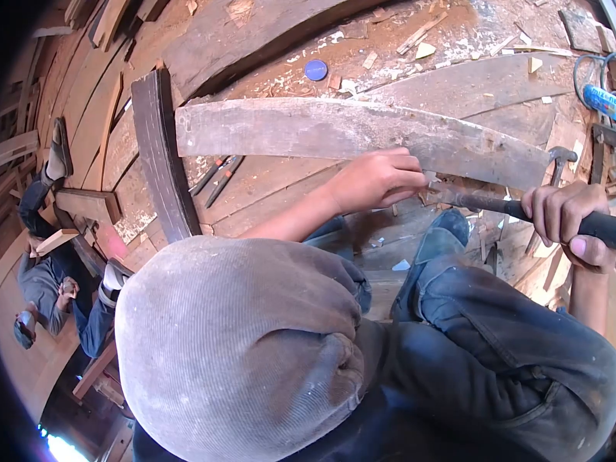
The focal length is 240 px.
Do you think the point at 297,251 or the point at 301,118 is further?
the point at 301,118

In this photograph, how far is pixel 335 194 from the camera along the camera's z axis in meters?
0.299

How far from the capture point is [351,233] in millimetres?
513

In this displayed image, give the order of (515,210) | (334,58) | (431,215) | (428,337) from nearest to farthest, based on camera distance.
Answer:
(515,210)
(428,337)
(334,58)
(431,215)

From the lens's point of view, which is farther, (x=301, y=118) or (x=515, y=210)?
(x=301, y=118)

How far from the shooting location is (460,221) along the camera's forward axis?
0.417 meters

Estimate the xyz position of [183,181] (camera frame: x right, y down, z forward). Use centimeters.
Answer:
(-30.3, -11.5, 50.2)

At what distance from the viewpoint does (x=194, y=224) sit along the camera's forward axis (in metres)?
0.558

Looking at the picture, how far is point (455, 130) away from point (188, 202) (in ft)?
1.926

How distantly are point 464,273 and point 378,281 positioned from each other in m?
0.224

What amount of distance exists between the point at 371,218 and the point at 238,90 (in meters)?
0.383

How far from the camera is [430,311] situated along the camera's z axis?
1.182 feet

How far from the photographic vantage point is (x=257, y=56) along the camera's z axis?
30.2cm

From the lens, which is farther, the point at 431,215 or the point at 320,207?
the point at 431,215

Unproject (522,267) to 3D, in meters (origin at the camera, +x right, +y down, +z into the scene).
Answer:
(0.633, 0.115, 0.481)

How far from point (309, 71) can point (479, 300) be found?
45.2 centimetres

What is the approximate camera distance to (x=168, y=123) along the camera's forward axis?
0.430 m

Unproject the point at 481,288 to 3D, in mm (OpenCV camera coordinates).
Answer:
(234, 81, 250)

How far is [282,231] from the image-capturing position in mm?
285

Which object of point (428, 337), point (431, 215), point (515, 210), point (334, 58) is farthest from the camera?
point (431, 215)

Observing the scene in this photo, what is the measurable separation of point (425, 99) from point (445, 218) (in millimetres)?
245

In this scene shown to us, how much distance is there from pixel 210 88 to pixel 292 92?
0.541 feet

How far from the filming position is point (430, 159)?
338 mm
